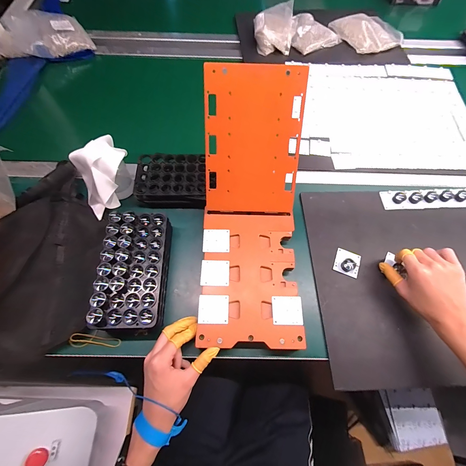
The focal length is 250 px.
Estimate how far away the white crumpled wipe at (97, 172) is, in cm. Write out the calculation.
Endpoints: (89, 141), (118, 207)
True size ~ 13.5 cm
Size in pixels = sqrt((118 - 89)**2 + (207 - 141)**2) = 72 px
Depth = focal length * true size / size in pixels = 250 * 13.5 / 72 = 46.9 cm
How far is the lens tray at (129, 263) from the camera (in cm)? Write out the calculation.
Endpoints: (133, 212), (120, 329)
True size ~ 20.4 cm
Size in pixels = sqrt((133 - 120)**2 + (329 - 212)**2) = 118 px
Depth = focal length * true size / size in pixels = 250 * 20.4 / 118 = 43.2 cm
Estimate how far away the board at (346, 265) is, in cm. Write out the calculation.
Endpoints: (334, 258), (359, 267)
True size ~ 4.9 cm
Size in pixels = sqrt((359 - 334)**2 + (267 - 258)**2) = 27 px
Depth = focal length * true size / size in pixels = 250 * 4.9 / 27 = 45.4 cm
